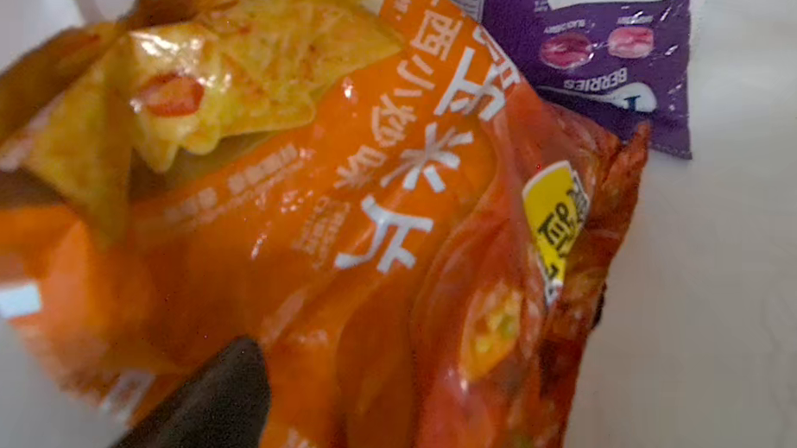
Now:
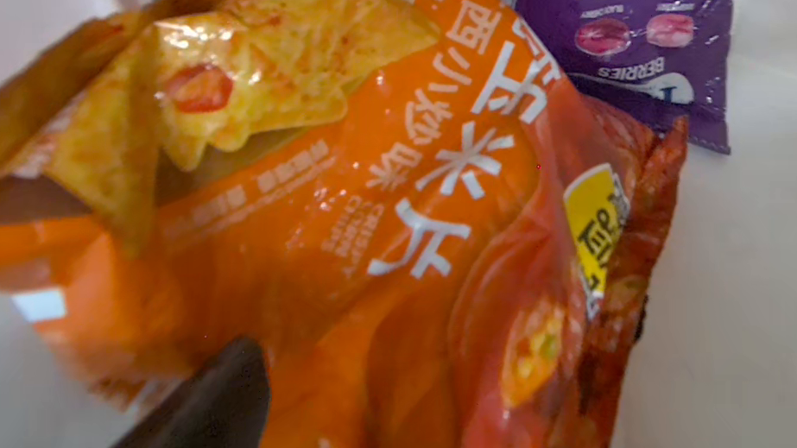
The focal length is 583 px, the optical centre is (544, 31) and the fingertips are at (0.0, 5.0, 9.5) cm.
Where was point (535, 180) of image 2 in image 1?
[492, 171]
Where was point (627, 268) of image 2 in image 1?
[588, 262]
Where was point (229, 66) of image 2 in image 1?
[200, 73]
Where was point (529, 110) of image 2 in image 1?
[488, 109]
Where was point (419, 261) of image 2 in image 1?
[384, 256]
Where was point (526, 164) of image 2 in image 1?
[484, 158]
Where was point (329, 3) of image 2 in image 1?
[296, 14]
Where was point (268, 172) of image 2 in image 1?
[238, 174]
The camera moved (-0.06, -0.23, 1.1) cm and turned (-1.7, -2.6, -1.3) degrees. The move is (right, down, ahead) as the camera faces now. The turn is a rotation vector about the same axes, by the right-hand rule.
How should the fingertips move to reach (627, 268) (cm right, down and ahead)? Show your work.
Same point in image 1: (588, 262)
Lens distortion: small
Corrected for the turn = (588, 262) rotated by (1.7, 2.6, 1.3) degrees = (609, 244)
Parallax in y = 244 - 268 = -24 px
Pixels from centre = 244 - 31 = 213 px
Depth = (focal length * move down - pixels from centre * move ahead) / parallax = (583 * (-0.23) - 213 * 1.1) / (-24) = (-134.09 - 234.3) / (-24) = -368.39 / (-24) = 15.3 cm
Right of the camera ~ 2.2 cm
Down from the camera ~ 5.9 cm
Offset = (right, down, depth) - fingertips = (2.2, 5.9, 15.3) - (0.0, 5.0, 9.5) = (2.2, 0.9, 5.8) cm
Would the fingertips close on that exact spot? no
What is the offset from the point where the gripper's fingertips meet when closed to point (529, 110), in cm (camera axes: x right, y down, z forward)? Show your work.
Same point in image 1: (488, 109)
Lens distortion: small, but non-square pixels can throw off triangulation
Depth by eye ~ 14.2 cm
Right of the camera = (x - centre x) * depth / focal length = (529 - 544) * 14.2 / 583 = -0.4 cm
Down from the camera = (y - centre y) * depth / focal length = (110 - 31) * 14.2 / 583 = 1.9 cm
Offset = (right, down, depth) - fingertips = (-0.4, 1.9, 14.2) - (0.0, 5.0, 9.5) = (-0.4, -3.1, 4.7) cm
Would the fingertips close on that exact spot? no
